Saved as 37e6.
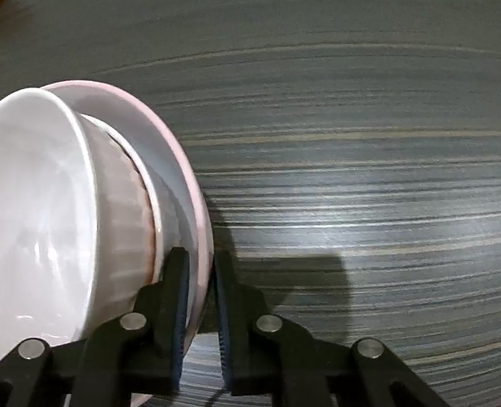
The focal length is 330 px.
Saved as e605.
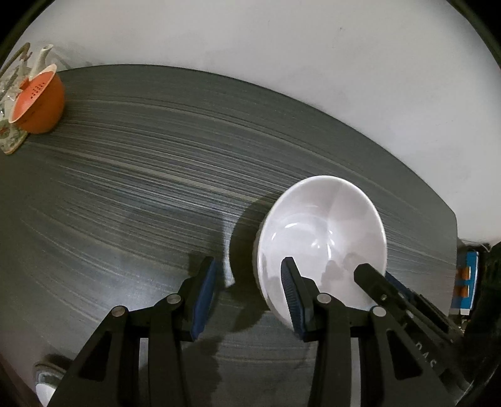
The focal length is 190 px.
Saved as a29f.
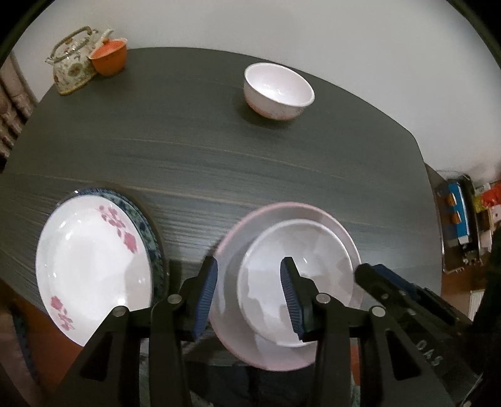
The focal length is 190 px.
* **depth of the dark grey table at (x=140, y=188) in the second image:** 15.3 cm
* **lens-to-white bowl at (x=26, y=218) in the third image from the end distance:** 14.1 cm
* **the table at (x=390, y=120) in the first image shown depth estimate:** 20.4 cm
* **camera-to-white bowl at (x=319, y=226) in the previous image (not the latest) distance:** 17.0 cm
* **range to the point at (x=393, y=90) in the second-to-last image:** 15.0 cm
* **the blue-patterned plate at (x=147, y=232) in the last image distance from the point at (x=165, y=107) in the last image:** 20.6 cm
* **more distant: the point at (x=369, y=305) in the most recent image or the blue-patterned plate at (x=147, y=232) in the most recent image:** the point at (x=369, y=305) in the most recent image
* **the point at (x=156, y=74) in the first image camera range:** 24.1 cm
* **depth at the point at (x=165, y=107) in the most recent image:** 25.4 cm
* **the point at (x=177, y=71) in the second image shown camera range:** 18.7 cm
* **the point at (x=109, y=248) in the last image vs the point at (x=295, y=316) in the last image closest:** the point at (x=295, y=316) in the last image
